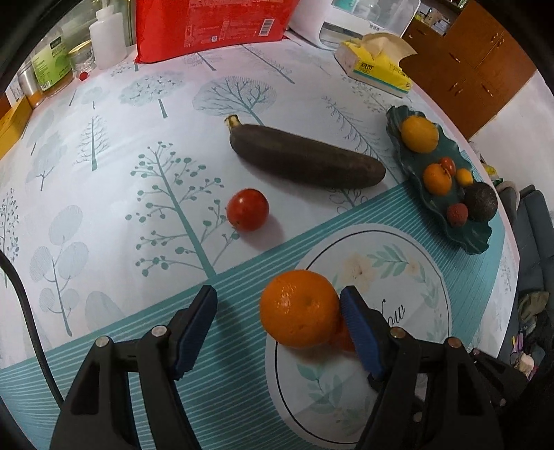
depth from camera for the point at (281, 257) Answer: I'd say 5.6 in.
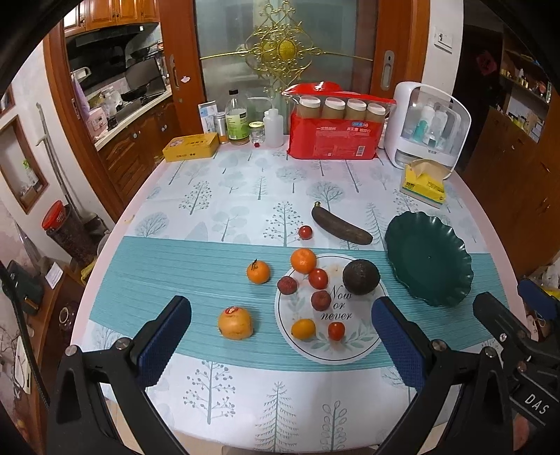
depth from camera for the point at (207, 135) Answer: I'd say 25.2 in.
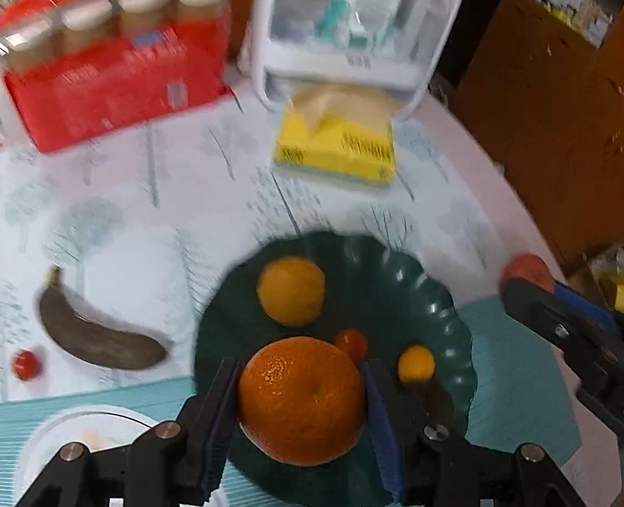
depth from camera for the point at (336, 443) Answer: I'd say 3.7 in.
